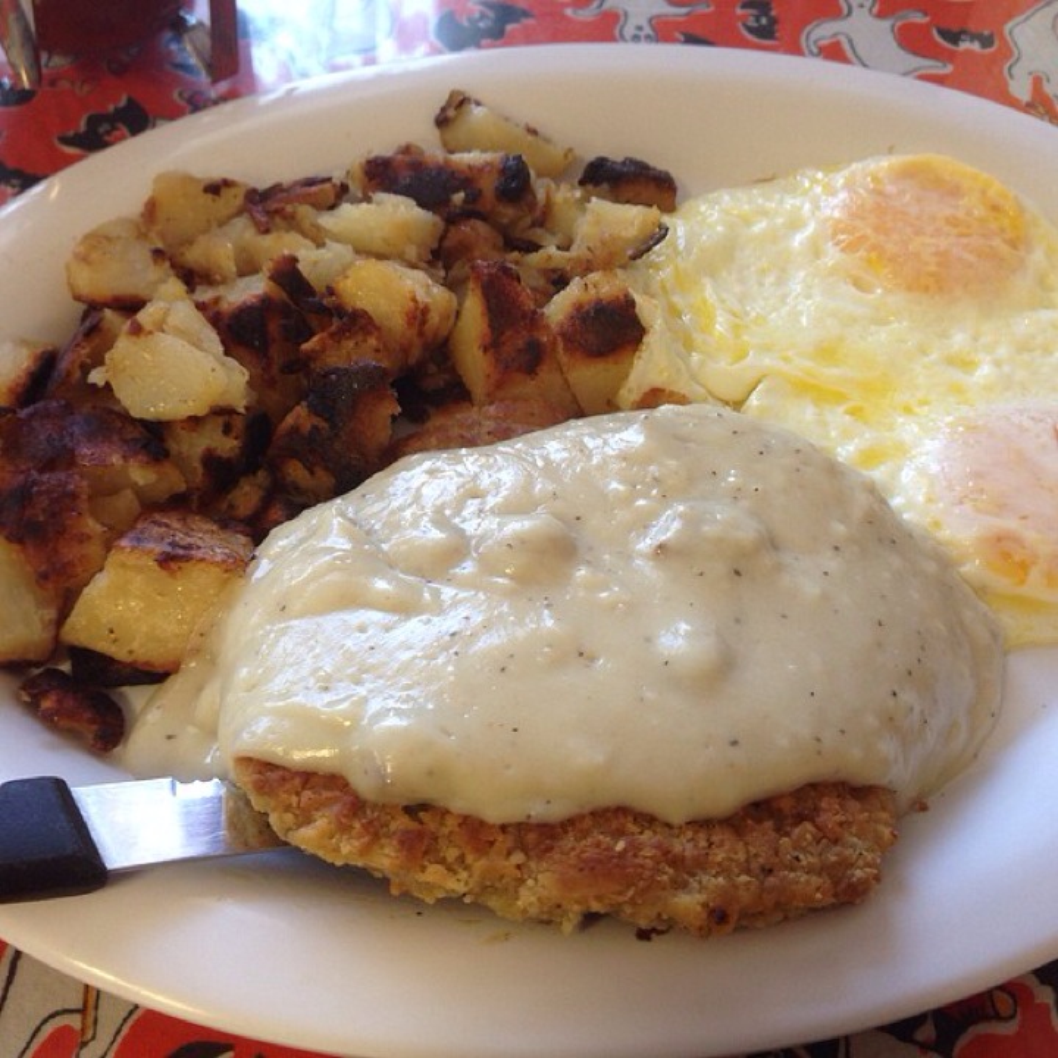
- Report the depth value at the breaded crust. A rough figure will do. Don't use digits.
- thirty centimetres
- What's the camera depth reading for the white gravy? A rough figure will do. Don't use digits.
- thirty-two centimetres
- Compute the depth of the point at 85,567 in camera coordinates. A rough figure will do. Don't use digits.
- thirty-five centimetres
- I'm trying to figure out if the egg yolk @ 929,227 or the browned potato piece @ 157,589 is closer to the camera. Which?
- the browned potato piece
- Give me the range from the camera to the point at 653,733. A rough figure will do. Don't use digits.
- thirty-one centimetres
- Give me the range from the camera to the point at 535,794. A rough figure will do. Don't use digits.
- thirty centimetres
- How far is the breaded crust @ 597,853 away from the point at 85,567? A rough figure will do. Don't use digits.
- thirteen centimetres
